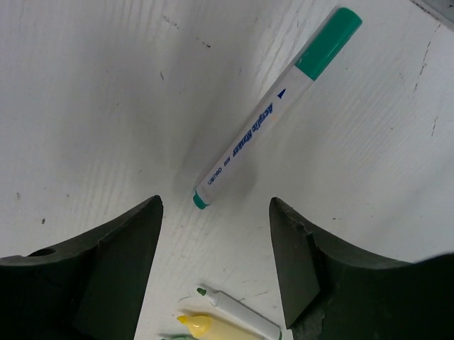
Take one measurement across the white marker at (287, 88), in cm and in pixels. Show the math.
Physical size: about 12.3 cm
Edge pixels: (193, 200), (353, 12)
Size in the image = sqrt((353 - 193)^2 + (200 - 12)^2) = 247 px
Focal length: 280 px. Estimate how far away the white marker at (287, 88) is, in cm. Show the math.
Distance from the camera = focal length * physical size / size in the image = 280 * 12.3 / 247 = 13.9 cm
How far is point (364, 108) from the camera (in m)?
0.149
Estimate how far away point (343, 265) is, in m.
0.064
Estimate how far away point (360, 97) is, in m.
0.145
